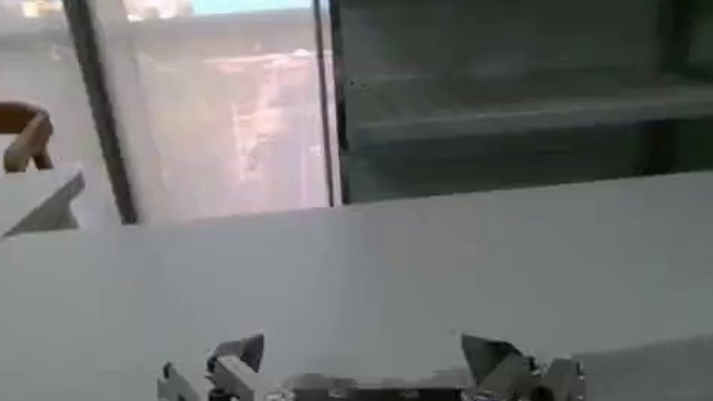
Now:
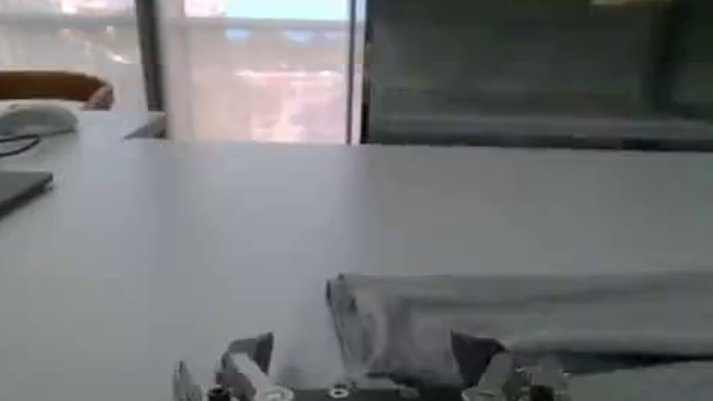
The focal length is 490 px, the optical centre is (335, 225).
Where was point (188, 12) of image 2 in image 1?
[132, 18]
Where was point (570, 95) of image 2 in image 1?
[573, 69]
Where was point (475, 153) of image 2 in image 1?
[496, 204]
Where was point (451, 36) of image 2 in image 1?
[432, 15]
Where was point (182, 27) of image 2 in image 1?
[126, 35]
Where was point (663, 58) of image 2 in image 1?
[676, 16]
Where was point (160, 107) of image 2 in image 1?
[112, 127]
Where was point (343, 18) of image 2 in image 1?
[307, 5]
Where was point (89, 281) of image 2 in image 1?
out of view
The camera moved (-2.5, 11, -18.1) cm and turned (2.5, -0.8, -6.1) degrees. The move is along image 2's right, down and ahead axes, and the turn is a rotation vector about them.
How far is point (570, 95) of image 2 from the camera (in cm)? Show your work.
Same point in image 1: (573, 69)
Lens distortion: small
With the camera's turn undone = (573, 69) rotated by (-2.5, 0.8, 6.1) degrees = (593, 117)
Parallax in x = 593 − 570 = 23 px
Pixels from centre = 593 − 335 = 258 px
Depth = (focal length × move right − pixels from centre × move ahead) ÷ parallax = (490 × (-2.5) − 258 × (-18.1)) ÷ 23 = (-1225 − (-4669.8)) ÷ 23 = 3444.8 ÷ 23 = 149.8 cm
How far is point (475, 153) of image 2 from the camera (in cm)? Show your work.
Same point in image 1: (496, 204)
Lens distortion: small
With the camera's turn undone = (496, 204) rotated by (-2.5, 0.8, 6.1) degrees = (504, 243)
Parallax in y = 243 − 153 = 90 px
Pixels from centre = 243 − 225 = 18 px
Depth = (focal length × move down − pixels from centre × move ahead) ÷ parallax = (490 × 11 − 18 × (-18.1)) ÷ 90 = (5390 − (-325.8)) ÷ 90 = 5715.8 ÷ 90 = 63.5 cm
